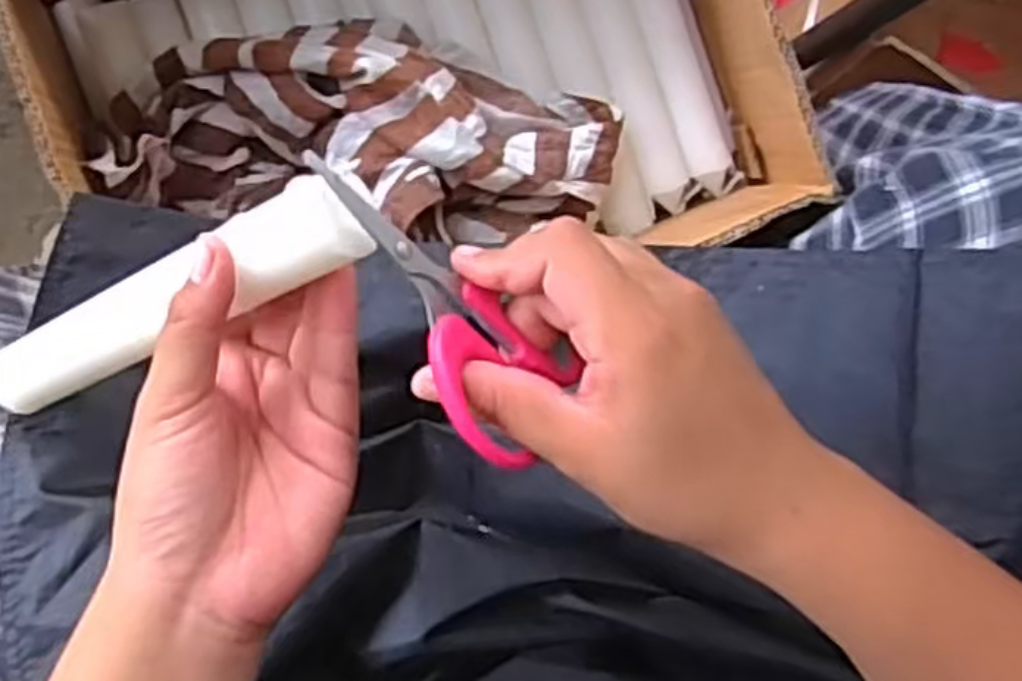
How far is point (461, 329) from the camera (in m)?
0.31
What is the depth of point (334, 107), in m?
0.53
